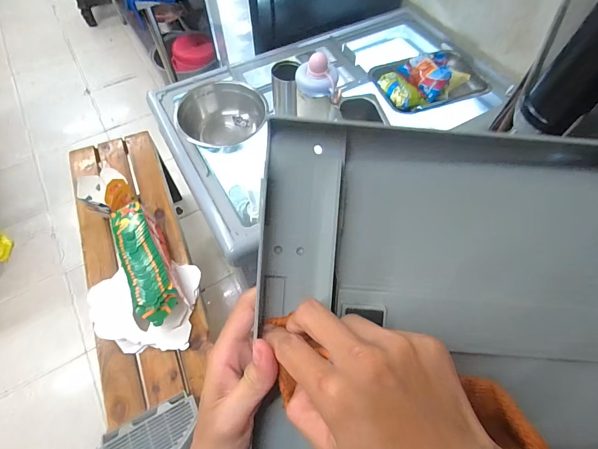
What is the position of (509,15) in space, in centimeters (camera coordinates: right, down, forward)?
(55.3, -54.7, 86.6)

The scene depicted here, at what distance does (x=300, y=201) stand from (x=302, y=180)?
0.58 inches

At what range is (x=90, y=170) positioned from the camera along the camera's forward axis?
120.8cm

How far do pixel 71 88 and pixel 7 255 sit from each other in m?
1.12

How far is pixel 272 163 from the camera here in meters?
0.22

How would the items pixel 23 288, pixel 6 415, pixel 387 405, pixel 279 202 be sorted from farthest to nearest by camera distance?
pixel 23 288 → pixel 6 415 → pixel 279 202 → pixel 387 405

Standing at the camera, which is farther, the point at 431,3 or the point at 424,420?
the point at 431,3

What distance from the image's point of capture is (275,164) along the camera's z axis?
22.2 centimetres

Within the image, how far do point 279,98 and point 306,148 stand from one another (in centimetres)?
53.8

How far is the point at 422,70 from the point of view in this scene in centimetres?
83.4

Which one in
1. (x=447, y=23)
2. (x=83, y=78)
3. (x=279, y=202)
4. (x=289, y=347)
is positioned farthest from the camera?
(x=83, y=78)

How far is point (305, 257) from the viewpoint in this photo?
0.23 meters

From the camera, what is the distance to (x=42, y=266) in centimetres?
147.2

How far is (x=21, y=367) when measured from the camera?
129.0cm

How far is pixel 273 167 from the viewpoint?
222mm

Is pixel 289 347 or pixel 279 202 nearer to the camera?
pixel 289 347

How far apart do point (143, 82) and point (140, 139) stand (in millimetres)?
1178

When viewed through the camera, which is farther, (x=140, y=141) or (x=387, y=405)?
(x=140, y=141)

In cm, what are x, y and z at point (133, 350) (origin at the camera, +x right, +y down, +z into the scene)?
(-44.2, 33.6, 88.2)

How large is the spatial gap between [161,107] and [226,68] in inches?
8.28

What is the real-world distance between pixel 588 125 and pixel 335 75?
41.8 cm

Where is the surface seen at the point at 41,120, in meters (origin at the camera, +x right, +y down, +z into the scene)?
(-1.455, -0.591, 1.867)

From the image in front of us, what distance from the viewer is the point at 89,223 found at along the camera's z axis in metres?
1.08
